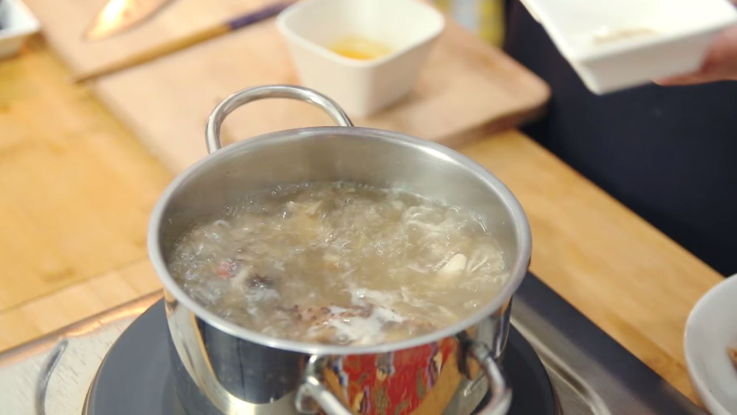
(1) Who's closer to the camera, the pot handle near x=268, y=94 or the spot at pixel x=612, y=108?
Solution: pot handle near x=268, y=94
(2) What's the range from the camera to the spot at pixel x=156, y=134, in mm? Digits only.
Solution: 911
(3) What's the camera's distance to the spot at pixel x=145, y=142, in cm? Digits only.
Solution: 91.5
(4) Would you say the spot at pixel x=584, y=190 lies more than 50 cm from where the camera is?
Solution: Yes
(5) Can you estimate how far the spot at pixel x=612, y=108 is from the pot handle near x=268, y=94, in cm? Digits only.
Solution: 41.2
